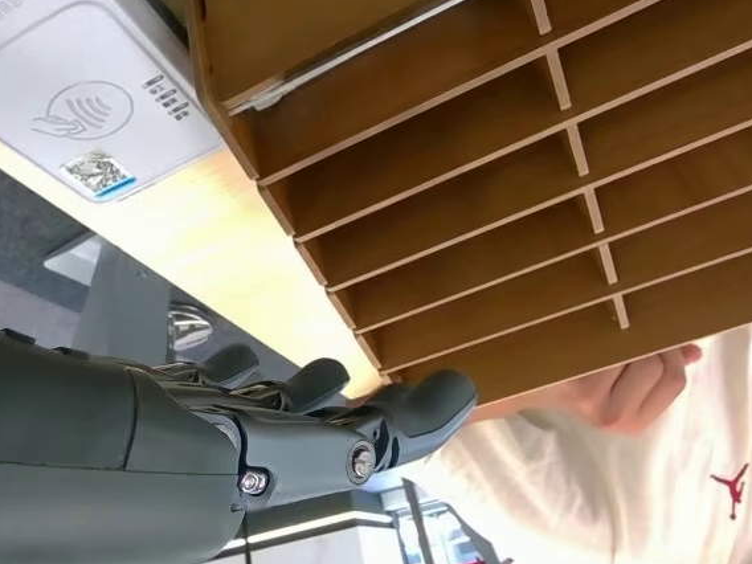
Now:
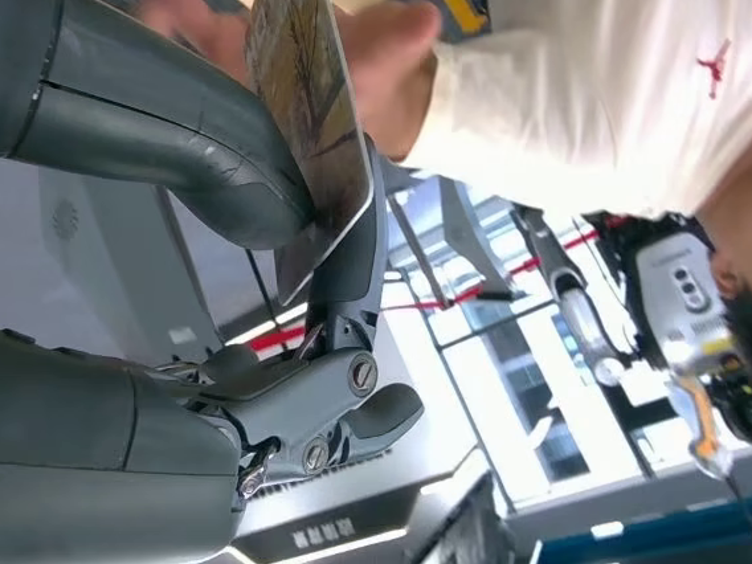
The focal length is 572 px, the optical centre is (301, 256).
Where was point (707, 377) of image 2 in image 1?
out of view
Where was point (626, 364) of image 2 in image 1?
out of view
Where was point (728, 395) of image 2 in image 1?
out of view
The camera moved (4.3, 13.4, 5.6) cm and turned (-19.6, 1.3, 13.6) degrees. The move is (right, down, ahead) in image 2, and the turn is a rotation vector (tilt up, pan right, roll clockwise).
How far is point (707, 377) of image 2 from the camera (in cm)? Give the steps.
In image 1: out of view, so can't triangulate
Depth ≈ 157.4 cm
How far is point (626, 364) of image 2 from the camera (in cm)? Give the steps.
In image 1: out of view, so can't triangulate
Depth ≈ 168.6 cm
